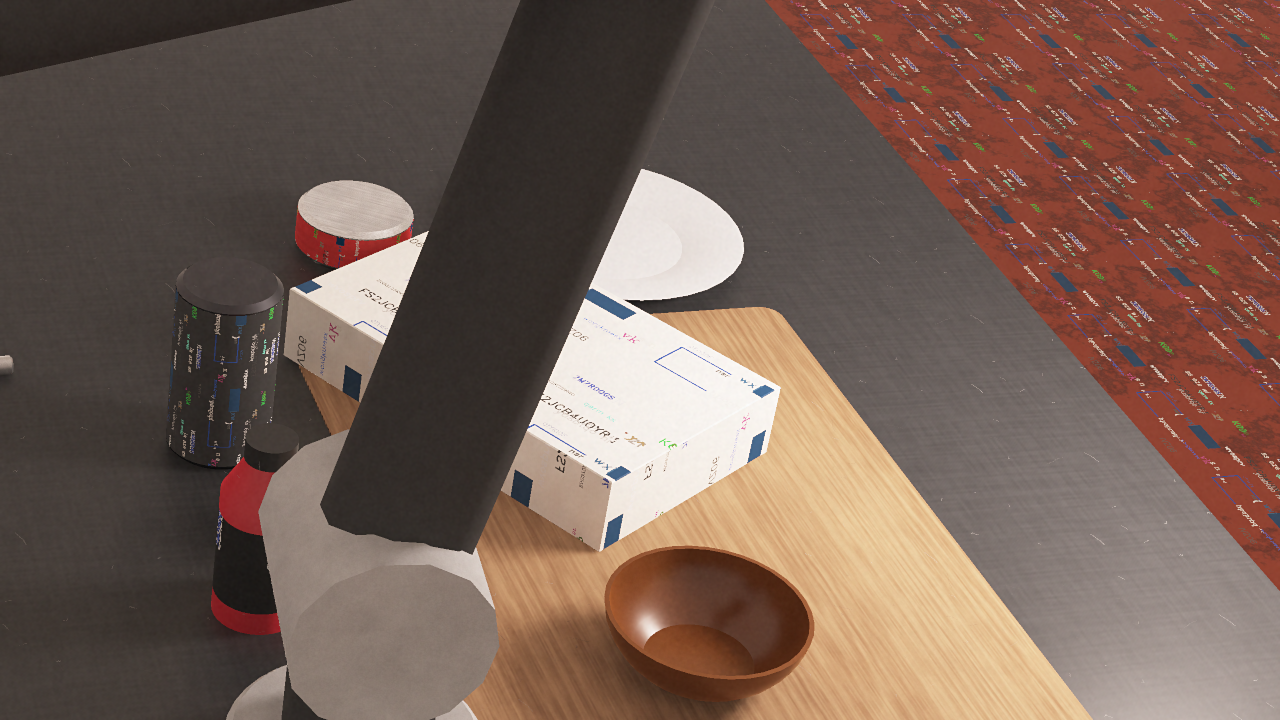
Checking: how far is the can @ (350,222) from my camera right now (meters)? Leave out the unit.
1.76

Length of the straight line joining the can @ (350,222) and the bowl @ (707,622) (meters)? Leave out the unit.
0.46

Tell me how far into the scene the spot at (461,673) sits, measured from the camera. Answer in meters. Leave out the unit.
1.21

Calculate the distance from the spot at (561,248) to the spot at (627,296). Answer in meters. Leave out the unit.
0.66

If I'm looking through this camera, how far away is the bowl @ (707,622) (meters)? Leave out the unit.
1.47

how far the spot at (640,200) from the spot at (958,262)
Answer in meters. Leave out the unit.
0.26

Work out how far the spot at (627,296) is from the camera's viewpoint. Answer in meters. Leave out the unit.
1.77

